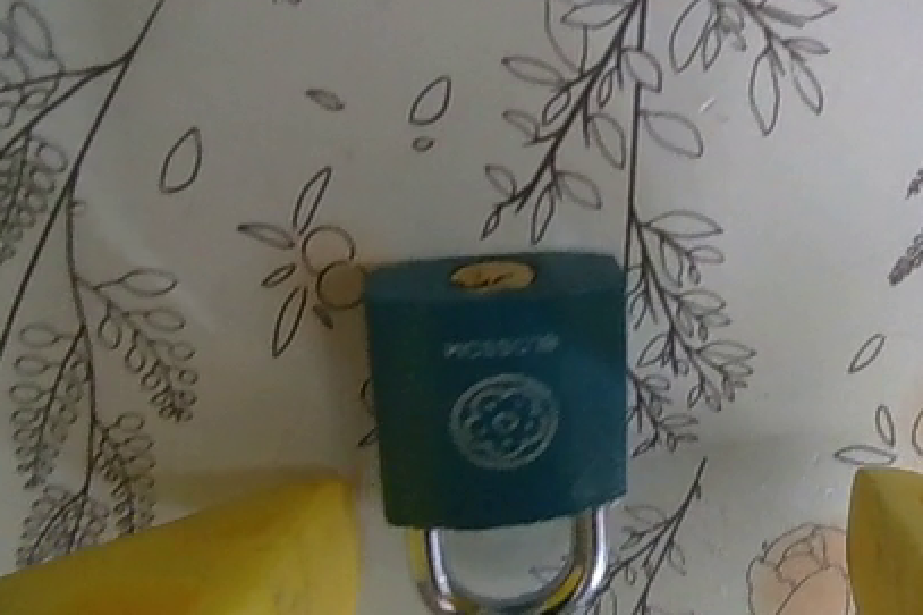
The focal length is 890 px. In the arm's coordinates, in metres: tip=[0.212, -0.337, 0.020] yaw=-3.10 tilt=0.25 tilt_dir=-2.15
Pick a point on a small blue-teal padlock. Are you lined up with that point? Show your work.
Small blue-teal padlock: at (495, 352)
Spot straight below the gripper: (594, 501)
Offset right in the image ≈ -0.010 m
Offset up in the image ≈ 0.022 m
Image right, in the arm's axes = (cos(yaw), sin(yaw)) = (cos(-3.10), sin(-3.10)) = (-0.999, -0.042)
Image up, in the arm's axes = (-sin(yaw), cos(yaw)) = (0.042, -0.999)
Move = offset right * image right + offset up * image up = -0.010 * (-0.999, -0.042) + 0.022 * (0.042, -0.999) = (0.011, -0.022) m
Goal = tip + move = (0.212, -0.337) + (0.011, -0.022) = (0.223, -0.359) m
Length of the move = sqrt(0.011^2 + (-0.022)^2) = 0.025 m
Lined up (within 0.02 m)? 0.025 >= 0.02, so no
